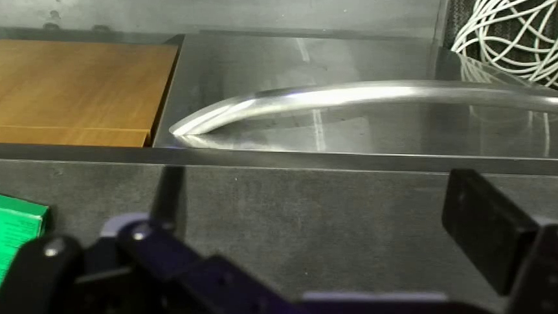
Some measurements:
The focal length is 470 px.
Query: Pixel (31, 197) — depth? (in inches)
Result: 15.6
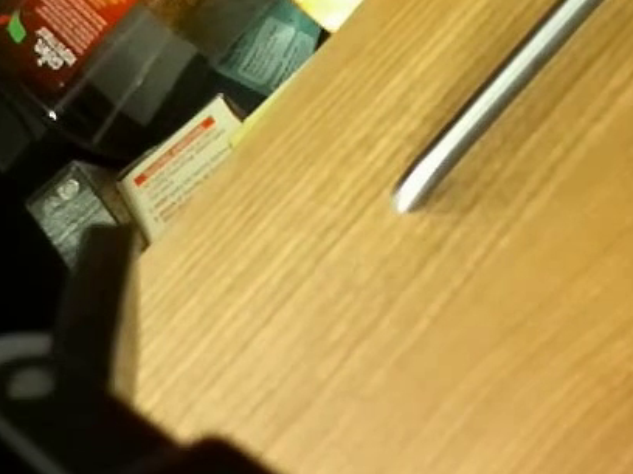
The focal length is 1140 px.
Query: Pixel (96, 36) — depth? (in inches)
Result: 20.5
